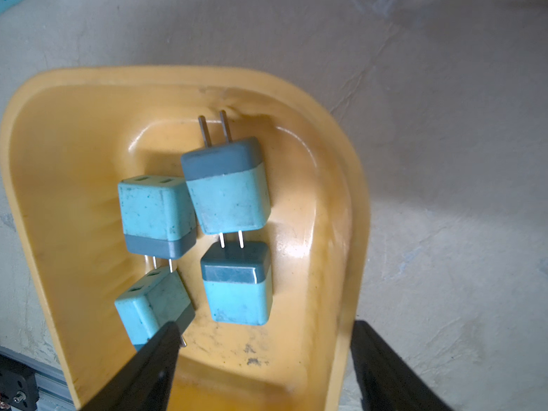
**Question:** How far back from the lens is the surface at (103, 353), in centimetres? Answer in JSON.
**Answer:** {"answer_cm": 17.4}

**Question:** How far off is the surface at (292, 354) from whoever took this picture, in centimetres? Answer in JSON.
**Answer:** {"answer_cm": 18.9}

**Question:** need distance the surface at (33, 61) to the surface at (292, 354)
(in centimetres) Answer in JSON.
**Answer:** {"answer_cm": 27.7}

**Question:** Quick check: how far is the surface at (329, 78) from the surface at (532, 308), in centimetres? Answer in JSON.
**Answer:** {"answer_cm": 17.3}

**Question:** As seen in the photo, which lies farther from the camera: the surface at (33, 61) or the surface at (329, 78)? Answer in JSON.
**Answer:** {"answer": "surface at (33, 61)"}

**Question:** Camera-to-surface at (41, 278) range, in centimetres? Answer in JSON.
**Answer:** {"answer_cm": 13.6}

